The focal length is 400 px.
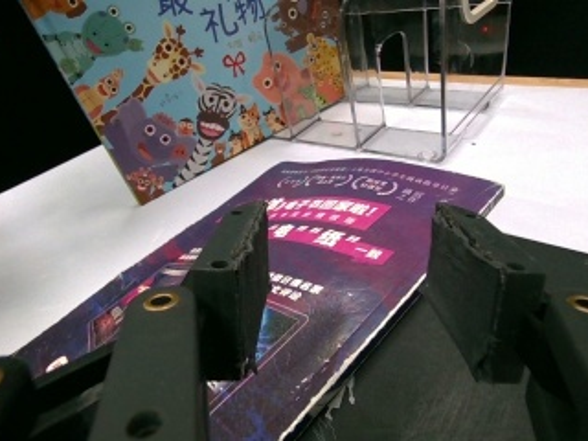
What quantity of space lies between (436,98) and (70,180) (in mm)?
410

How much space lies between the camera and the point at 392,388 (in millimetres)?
135

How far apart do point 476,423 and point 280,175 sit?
0.219m

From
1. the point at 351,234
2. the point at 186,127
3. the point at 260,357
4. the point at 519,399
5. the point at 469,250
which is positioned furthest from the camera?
the point at 186,127

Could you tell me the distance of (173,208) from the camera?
1.163 feet

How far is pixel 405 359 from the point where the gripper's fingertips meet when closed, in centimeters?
5.9

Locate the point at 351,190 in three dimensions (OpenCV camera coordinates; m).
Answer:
(0.034, -0.018, 0.230)

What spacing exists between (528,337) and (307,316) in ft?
0.329

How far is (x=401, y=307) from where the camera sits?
15.4 cm

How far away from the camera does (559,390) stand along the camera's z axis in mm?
60

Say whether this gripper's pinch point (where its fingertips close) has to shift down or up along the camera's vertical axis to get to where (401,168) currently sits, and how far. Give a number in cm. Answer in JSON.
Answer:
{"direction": "up", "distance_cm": 3.8}

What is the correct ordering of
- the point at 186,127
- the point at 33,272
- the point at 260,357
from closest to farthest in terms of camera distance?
the point at 260,357
the point at 33,272
the point at 186,127

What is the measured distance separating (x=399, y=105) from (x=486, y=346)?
14.92 inches

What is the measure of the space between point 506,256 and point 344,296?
0.096m

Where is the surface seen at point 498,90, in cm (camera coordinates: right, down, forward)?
(20.1, -12.7, 37.8)

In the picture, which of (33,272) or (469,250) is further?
(33,272)

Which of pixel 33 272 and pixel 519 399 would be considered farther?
pixel 33 272

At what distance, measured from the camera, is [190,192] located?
0.374 metres

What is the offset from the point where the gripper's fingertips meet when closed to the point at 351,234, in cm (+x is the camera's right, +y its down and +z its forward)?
(1.3, 0.0, 8.4)

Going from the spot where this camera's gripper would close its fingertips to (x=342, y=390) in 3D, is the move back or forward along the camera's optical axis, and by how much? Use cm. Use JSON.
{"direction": "forward", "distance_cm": 2.7}

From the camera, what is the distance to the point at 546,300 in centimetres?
6.7

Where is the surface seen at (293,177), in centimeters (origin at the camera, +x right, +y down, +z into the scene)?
(0.0, -3.1, 28.8)

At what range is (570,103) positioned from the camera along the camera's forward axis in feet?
1.111

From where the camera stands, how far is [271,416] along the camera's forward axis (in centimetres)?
13.1

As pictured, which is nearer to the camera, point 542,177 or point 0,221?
point 542,177

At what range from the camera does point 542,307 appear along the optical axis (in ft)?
0.226
